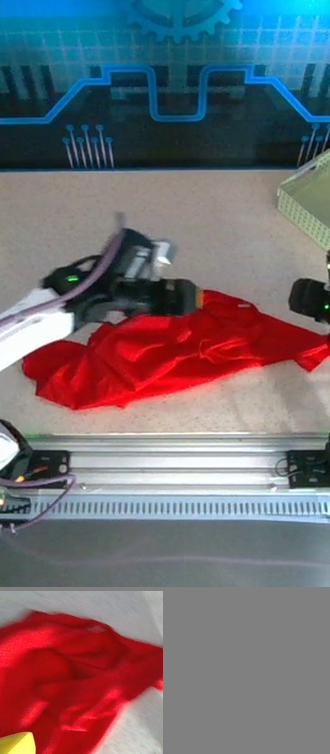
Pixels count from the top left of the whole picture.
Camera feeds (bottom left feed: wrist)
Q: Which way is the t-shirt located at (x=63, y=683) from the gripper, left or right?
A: left
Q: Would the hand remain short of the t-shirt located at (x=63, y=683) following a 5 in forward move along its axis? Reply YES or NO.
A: YES
